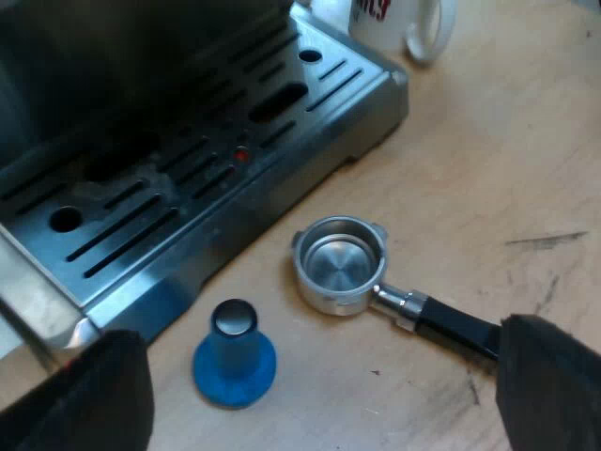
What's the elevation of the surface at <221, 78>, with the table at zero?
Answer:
around 5.5 centimetres
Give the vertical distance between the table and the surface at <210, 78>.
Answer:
around 5.5 centimetres
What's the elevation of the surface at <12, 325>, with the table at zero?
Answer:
around 4.8 centimetres
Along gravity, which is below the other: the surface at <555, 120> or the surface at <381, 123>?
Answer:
the surface at <555, 120>
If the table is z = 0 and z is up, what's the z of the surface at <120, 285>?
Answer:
around 5.4 centimetres
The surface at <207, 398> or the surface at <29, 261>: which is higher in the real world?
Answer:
the surface at <29, 261>
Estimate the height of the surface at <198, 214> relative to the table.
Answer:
around 5.4 centimetres
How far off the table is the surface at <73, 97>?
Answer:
around 7.7 centimetres
